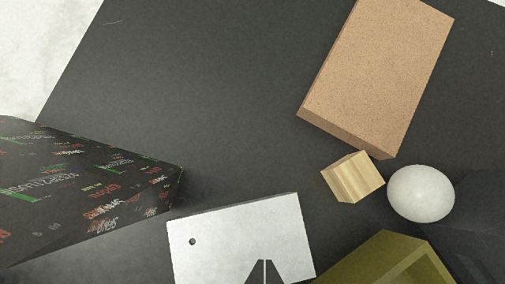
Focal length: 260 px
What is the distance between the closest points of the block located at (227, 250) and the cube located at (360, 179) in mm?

33

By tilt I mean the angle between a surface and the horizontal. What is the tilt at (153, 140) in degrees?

0

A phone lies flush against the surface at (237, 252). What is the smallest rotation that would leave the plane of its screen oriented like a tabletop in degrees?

0

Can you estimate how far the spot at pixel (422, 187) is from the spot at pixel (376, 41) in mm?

125

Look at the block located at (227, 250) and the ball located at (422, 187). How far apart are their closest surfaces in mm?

74

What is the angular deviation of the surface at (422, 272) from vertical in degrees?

0

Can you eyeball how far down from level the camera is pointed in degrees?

79

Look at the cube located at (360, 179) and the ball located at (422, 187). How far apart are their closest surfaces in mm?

9

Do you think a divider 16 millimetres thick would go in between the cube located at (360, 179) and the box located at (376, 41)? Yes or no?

No

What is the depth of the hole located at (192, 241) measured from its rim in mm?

8

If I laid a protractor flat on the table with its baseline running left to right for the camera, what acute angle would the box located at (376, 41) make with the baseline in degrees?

61

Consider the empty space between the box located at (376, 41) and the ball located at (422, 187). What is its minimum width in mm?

11

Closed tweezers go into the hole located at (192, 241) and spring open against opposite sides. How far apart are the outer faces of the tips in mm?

5

